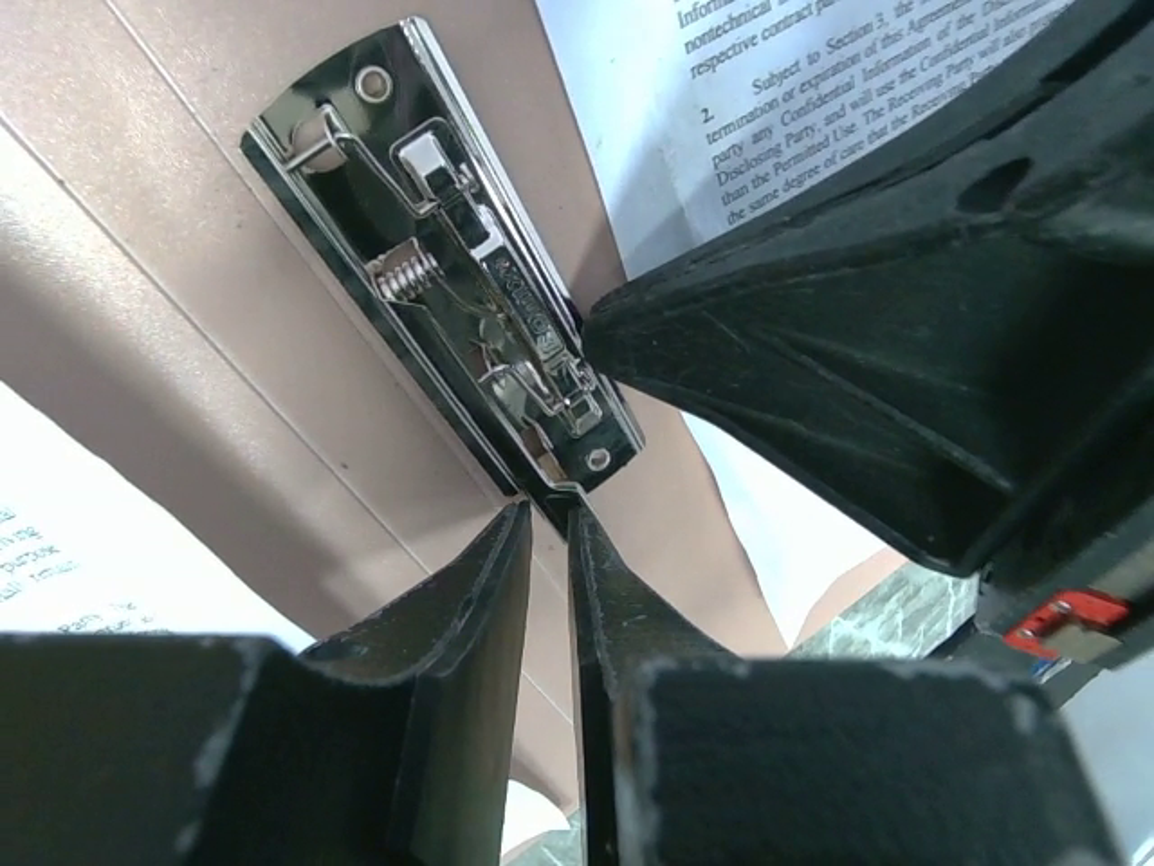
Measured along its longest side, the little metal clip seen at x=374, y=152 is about 10 cm.
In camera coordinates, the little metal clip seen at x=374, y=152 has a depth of 11 cm.
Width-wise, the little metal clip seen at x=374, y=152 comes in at 3 cm.
